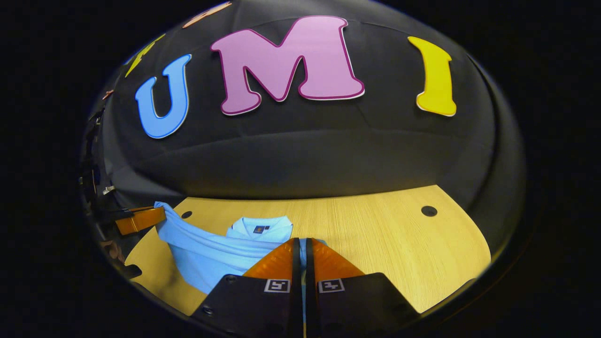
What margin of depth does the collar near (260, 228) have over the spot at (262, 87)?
about 8.5 cm
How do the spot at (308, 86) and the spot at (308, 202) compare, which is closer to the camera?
the spot at (308, 86)
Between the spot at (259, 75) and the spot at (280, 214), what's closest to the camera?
the spot at (259, 75)
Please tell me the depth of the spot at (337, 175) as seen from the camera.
about 37.7 cm
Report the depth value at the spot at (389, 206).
about 33.6 cm
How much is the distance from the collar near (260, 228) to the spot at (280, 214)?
about 7.2 cm
